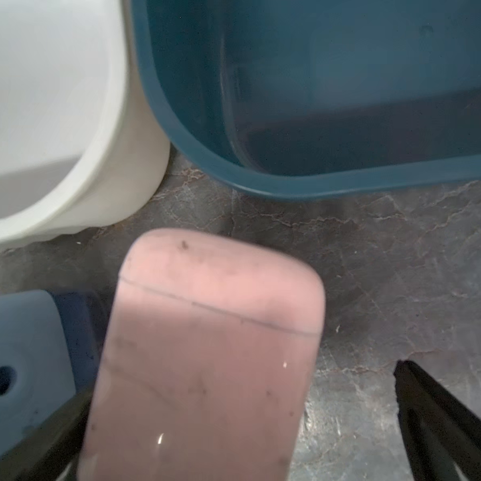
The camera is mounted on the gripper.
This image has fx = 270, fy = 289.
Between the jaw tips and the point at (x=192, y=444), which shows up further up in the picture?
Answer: The jaw tips are further up in the picture.
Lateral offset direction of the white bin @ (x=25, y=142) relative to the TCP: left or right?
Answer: Left, that's it.
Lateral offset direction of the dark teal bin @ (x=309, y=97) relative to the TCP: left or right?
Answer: Right, that's it.
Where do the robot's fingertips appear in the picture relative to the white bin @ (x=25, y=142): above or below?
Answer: The robot's fingertips appear below the white bin @ (x=25, y=142) in the picture.
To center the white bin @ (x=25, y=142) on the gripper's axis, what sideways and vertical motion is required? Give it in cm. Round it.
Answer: Shift 14 centimetres left and 6 centimetres up.
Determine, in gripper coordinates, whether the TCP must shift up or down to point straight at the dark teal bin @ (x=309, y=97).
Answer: It's up in the gripper's frame.
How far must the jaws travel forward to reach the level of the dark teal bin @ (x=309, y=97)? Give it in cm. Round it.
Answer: 9 centimetres forward.
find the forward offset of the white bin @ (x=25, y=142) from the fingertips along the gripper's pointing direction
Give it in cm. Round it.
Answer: Approximately 10 centimetres.
